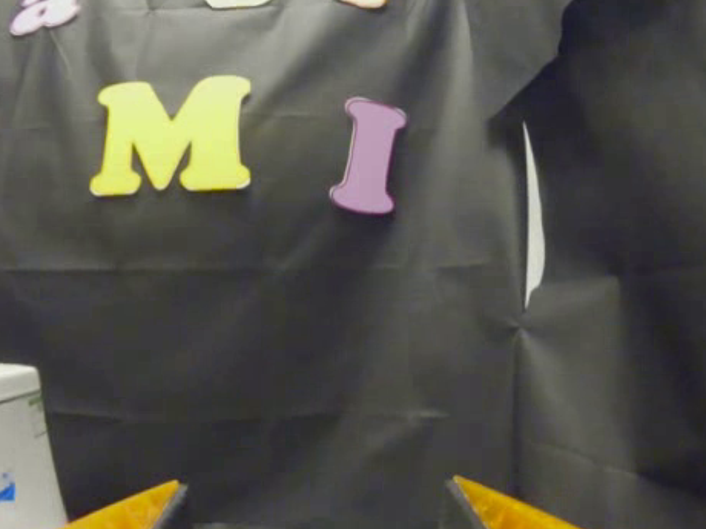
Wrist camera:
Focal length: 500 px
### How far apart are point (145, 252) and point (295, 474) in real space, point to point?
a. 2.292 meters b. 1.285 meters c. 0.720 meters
c.

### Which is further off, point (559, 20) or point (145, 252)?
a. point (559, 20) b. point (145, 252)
b.

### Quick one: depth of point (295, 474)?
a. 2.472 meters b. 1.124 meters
b.

